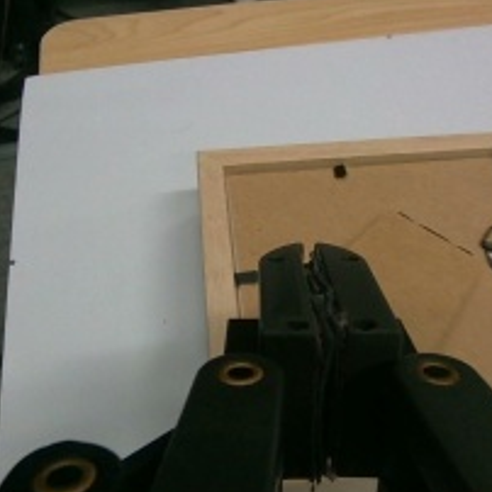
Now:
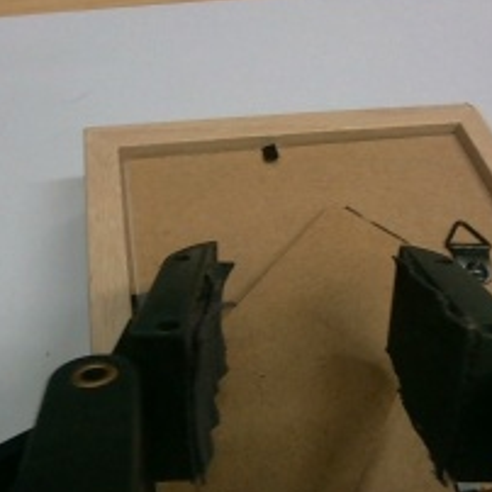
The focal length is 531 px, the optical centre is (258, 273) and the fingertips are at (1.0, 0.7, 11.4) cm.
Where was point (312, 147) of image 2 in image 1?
[375, 166]
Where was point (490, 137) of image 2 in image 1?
out of view
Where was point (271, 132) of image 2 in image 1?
[341, 155]
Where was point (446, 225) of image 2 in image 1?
[483, 228]
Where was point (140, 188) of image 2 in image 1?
[239, 197]
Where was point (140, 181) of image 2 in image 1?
[239, 191]
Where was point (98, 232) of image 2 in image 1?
[210, 228]
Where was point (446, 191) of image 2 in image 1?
[485, 202]
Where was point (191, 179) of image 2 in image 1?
[278, 190]
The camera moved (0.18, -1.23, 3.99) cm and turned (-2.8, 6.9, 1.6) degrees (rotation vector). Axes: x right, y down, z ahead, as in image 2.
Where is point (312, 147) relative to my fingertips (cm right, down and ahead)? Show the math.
Match in image 1: (375, 166)
Lens distortion: small
With the camera's turn undone = (375, 166) rotated by (2.8, -6.9, -1.6) degrees = (307, 139)
Shift in y = 139 - 147 = -8 px, too small to triangulate
Estimated depth ~ 15.4 cm
Right of the camera = (x - centre x) * depth / focal length = (312 - 258) * 15.4 / 531 = 1.6 cm
Down from the camera = (y - centre y) * depth / focal length = (147 - 273) * 15.4 / 531 = -3.7 cm
Offset = (right, down, depth) - fingertips = (1.6, -3.7, 15.4) - (1.0, 0.7, 11.4) = (0.6, -4.4, 4.0) cm
Between the fingers? no
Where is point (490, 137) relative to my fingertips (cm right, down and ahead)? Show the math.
Match in image 1: out of view, so can't triangulate
Estimated depth ~ 15.7 cm
Right of the camera = (x - centre x) * depth / focal length = (490 - 258) * 15.7 / 531 = 6.9 cm
Down from the camera = (y - centre y) * depth / focal length = (137 - 273) * 15.7 / 531 = -4.0 cm
Offset = (right, down, depth) - fingertips = (6.9, -4.0, 15.7) - (1.0, 0.7, 11.4) = (5.9, -4.7, 4.3) cm
Between the fingers? no
